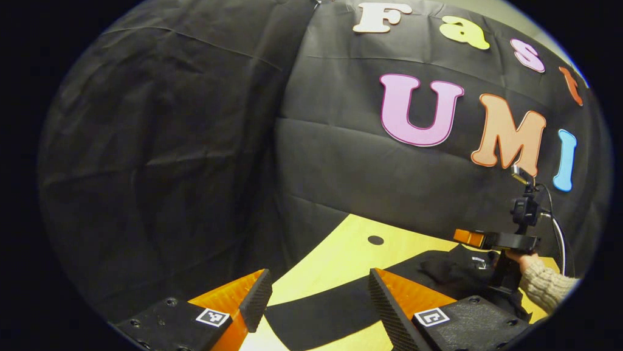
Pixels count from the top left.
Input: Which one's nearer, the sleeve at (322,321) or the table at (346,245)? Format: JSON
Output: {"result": "sleeve"}
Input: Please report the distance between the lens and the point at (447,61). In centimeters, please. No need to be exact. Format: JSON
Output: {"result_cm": 47}
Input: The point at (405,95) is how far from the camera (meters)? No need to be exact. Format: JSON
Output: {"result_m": 0.59}
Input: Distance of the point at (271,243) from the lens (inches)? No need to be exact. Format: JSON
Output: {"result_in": 35}
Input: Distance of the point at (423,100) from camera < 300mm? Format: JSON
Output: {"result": false}
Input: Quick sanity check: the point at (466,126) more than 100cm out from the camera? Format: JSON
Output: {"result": false}
